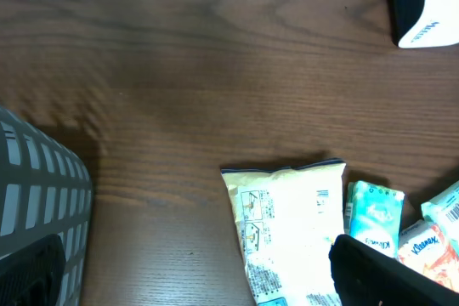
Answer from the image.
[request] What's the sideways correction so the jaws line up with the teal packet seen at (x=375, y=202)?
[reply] Seen from the wrist camera, the teal packet seen at (x=375, y=202) is offset from the fingertips by 19.5 cm to the right.
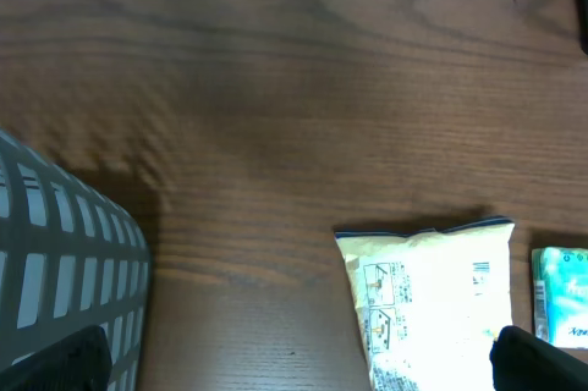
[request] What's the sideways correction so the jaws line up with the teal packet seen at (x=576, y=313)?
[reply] Seen from the wrist camera, the teal packet seen at (x=576, y=313) is offset from the fingertips by 20.7 cm to the right.
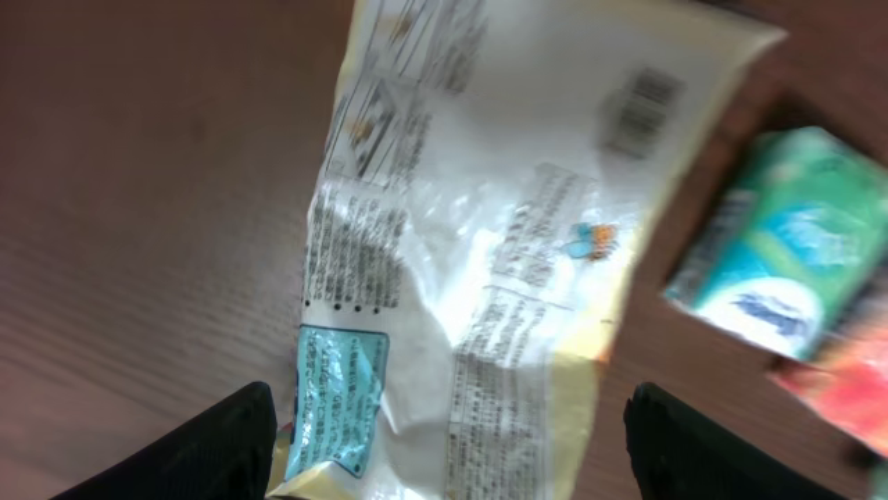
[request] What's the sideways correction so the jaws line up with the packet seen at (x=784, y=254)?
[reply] Seen from the wrist camera, the packet seen at (x=784, y=254) is offset from the fingertips by 11.8 cm to the right.
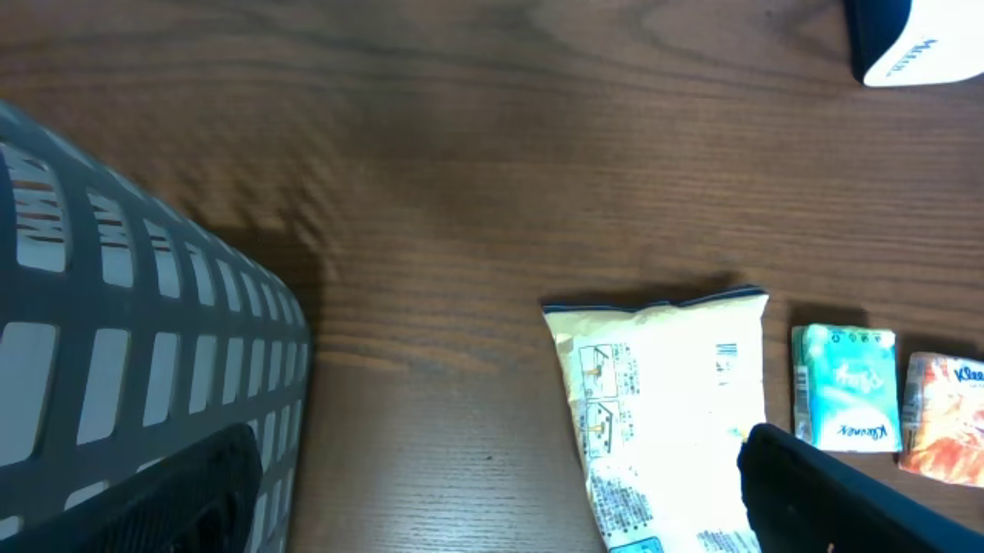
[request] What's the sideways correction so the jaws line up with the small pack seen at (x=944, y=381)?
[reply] Seen from the wrist camera, the small pack seen at (x=944, y=381) is offset from the fingertips by 26.8 cm to the right.
